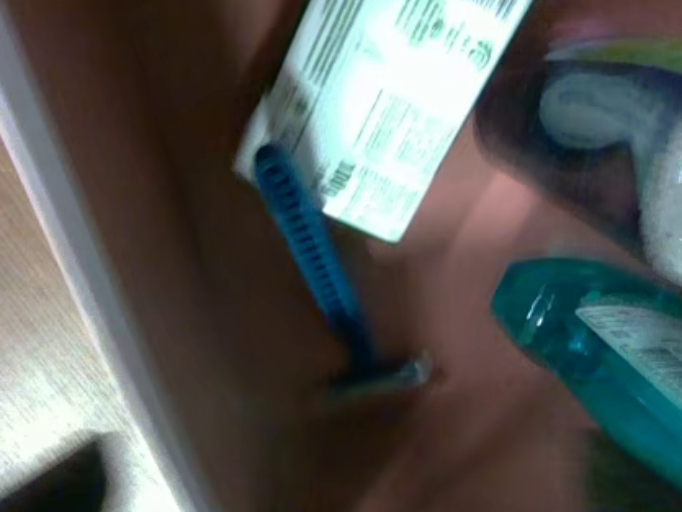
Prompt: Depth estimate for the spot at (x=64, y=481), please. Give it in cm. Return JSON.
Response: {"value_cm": 8}

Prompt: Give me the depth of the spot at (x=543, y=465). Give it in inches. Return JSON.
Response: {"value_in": 7}

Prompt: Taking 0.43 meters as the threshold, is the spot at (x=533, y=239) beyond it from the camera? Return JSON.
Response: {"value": false}

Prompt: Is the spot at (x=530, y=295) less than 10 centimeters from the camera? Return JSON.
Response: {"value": false}

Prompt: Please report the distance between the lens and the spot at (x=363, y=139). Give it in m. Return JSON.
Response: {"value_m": 0.15}

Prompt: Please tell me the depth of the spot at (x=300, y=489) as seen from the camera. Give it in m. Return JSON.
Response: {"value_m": 0.19}

